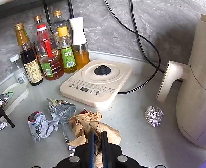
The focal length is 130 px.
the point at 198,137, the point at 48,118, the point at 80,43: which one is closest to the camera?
the point at 198,137

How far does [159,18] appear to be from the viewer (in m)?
0.324

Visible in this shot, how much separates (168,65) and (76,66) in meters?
0.352

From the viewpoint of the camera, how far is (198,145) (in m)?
0.205

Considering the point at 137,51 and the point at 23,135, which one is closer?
the point at 23,135

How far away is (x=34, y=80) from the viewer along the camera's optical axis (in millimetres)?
432

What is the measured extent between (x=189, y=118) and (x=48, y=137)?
1.043 ft

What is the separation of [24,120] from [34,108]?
5.1cm

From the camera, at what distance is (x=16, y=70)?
41.3 cm

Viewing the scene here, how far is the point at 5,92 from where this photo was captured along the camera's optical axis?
15.77 inches

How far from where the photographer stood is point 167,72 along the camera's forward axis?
9.91 inches

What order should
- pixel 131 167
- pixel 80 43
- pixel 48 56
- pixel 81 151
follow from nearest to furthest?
pixel 131 167
pixel 81 151
pixel 48 56
pixel 80 43

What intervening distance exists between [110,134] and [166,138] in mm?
167

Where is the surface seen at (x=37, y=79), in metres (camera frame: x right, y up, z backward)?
(-0.247, 0.024, -0.440)

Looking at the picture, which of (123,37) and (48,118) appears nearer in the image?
(48,118)

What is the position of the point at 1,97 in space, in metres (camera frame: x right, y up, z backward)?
(-0.203, -0.019, -0.193)

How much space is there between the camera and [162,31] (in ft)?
1.123

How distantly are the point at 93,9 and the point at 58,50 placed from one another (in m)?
0.203

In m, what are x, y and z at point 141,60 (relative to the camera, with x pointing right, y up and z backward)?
(0.136, 0.085, -0.436)

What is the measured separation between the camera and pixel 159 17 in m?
0.322

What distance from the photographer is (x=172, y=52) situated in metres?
0.361

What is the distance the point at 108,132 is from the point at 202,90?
6.87 inches

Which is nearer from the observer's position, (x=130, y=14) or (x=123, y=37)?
(x=130, y=14)
